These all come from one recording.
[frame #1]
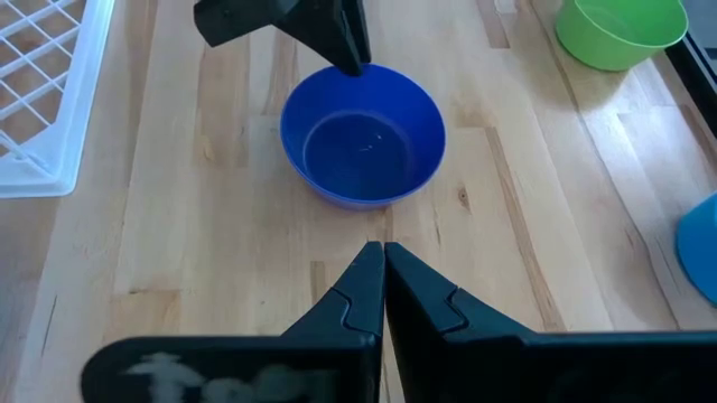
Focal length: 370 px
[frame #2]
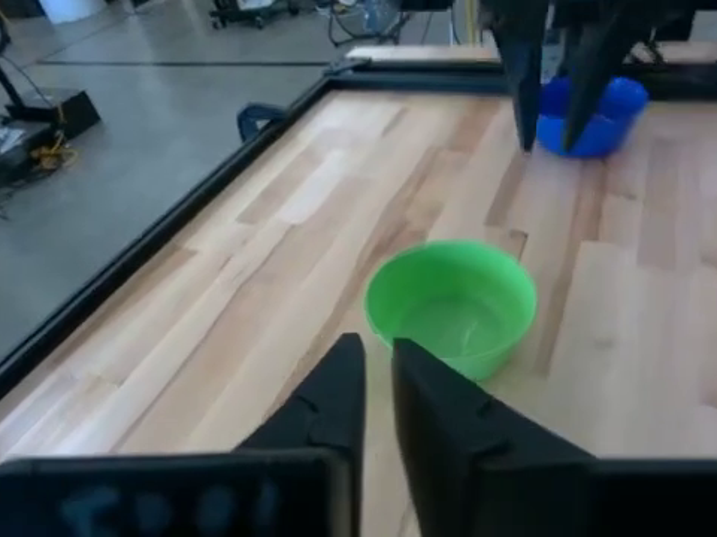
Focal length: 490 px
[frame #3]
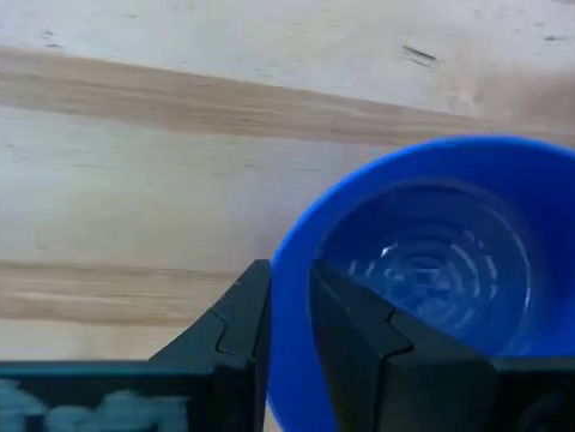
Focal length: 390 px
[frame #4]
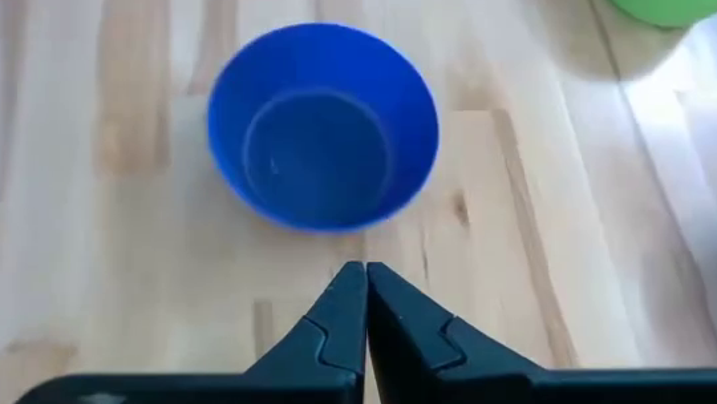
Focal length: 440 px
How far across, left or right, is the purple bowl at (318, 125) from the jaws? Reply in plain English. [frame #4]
For the purple bowl at (318, 125): 0.019 metres to the left.
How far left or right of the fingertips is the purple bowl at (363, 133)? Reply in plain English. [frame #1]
Estimate: 0.005 metres to the left.
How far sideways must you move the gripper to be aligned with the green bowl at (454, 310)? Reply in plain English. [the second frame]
0.083 metres to the right or so.
